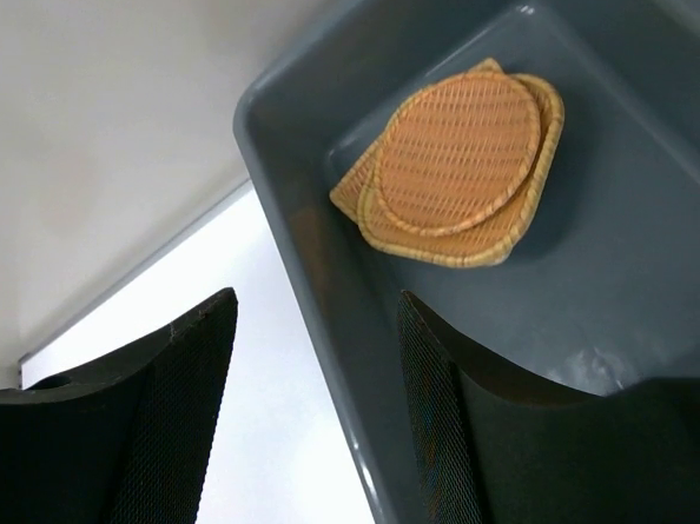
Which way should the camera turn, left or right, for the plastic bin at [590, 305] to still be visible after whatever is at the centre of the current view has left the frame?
Right.
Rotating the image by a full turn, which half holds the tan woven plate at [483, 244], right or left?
Right.
